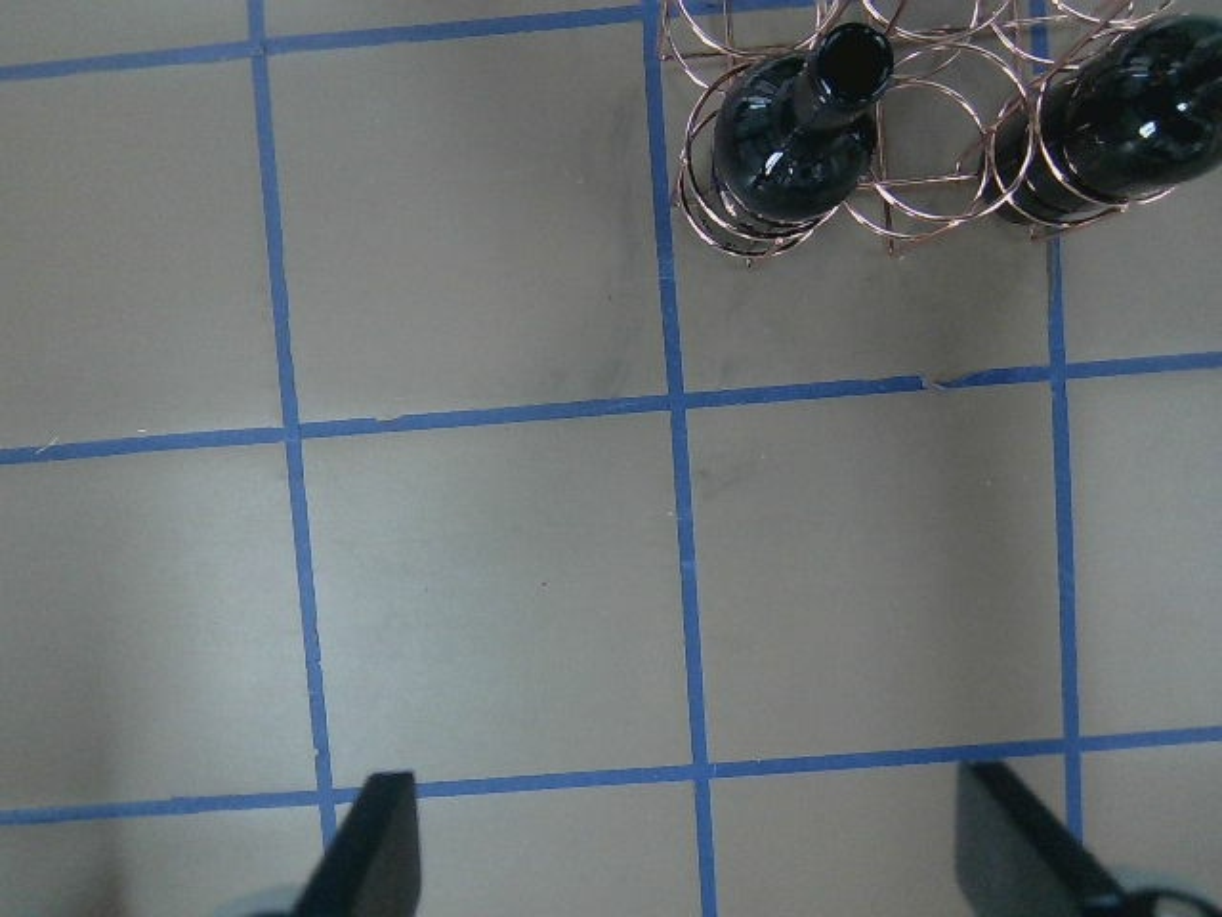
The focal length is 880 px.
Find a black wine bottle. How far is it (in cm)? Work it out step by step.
Pixel: (795, 138)
Endpoints: (722, 104), (875, 137)
Apparent size = √((875 - 722)² + (137 - 104)²) = 157 px
Actual size ≈ 6.8 cm
Depth = focal length · actual size / apparent size = 880 · 6.8 / 157 = 38.1 cm
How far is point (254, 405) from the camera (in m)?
0.558
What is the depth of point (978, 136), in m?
0.537
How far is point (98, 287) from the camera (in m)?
0.554
